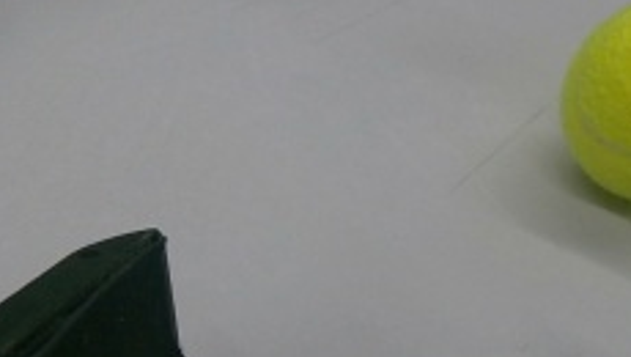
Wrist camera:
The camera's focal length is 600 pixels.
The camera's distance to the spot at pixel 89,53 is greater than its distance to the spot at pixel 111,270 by 22.8 cm.
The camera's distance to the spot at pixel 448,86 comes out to 26.9 cm.
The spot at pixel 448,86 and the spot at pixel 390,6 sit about 9.5 cm from each other.
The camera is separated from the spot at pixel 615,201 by 19.7 cm.
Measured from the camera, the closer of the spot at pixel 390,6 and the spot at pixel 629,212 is the spot at pixel 629,212.
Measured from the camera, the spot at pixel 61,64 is 29.8 cm away.
